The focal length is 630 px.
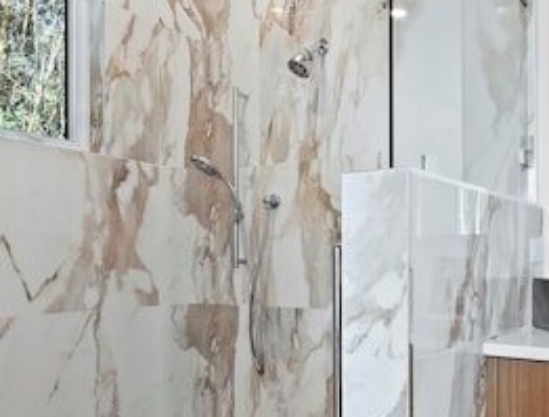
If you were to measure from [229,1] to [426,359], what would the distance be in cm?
209

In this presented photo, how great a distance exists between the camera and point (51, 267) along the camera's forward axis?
7.97ft

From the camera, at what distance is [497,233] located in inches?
61.0

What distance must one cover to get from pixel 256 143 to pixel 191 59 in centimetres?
48

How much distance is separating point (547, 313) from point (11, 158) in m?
1.80

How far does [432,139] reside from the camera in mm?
1342

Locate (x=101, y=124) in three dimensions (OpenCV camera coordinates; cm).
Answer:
(-61, -30, 259)

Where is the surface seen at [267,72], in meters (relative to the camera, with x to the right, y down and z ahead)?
(0.00, -0.54, 2.69)

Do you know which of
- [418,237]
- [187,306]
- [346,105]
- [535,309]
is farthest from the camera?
[187,306]

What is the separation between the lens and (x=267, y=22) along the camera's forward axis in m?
2.70

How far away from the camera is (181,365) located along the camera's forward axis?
2.78 m

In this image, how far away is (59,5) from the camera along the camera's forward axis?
8.61 ft

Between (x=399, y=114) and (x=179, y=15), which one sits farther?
(x=179, y=15)

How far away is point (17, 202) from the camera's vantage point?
2367 mm

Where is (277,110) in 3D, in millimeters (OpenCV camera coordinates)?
(35, -386, 2634)

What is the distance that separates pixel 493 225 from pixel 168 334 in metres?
1.65

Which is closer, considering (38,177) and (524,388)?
(524,388)

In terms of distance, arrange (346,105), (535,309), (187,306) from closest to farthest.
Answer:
(535,309) → (346,105) → (187,306)

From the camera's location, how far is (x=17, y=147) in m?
2.37

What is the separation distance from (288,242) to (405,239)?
1.41 meters

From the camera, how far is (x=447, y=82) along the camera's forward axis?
1.46 m

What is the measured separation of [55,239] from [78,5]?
888 millimetres

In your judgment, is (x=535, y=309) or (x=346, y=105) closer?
(x=535, y=309)
